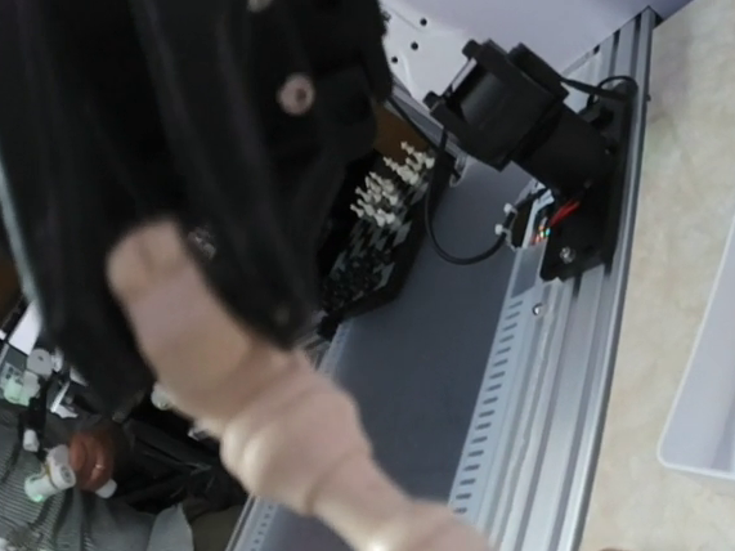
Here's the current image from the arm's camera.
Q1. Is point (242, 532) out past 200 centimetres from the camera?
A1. No

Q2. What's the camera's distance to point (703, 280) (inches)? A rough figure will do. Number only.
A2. 14

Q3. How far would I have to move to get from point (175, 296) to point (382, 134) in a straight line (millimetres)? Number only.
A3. 834

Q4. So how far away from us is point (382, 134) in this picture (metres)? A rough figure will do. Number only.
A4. 0.87

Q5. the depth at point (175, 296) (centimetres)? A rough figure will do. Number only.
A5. 6

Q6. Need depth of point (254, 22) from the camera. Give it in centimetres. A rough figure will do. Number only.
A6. 11

